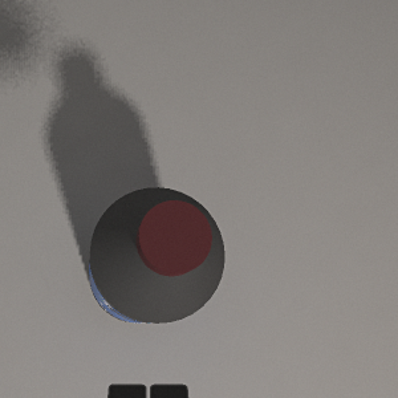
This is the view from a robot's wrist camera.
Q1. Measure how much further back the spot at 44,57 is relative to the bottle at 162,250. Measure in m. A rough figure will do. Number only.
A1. 0.19

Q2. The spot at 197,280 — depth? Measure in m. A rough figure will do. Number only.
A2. 0.23

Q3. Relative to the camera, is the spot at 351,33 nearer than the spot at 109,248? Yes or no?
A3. no

